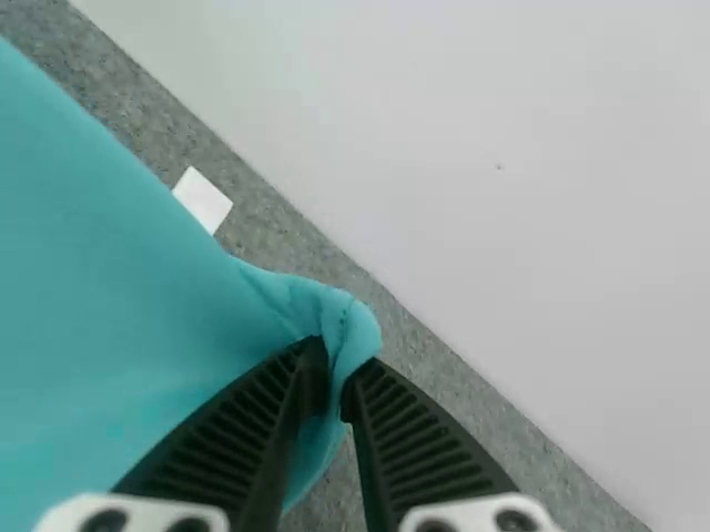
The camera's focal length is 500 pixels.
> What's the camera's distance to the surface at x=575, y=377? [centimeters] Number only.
40.4
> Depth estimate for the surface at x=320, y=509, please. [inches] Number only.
10.7
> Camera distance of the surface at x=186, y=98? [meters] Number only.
0.336
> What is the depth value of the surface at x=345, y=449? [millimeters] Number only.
297
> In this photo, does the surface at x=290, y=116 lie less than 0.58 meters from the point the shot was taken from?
yes
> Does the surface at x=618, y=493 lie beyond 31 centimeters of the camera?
yes
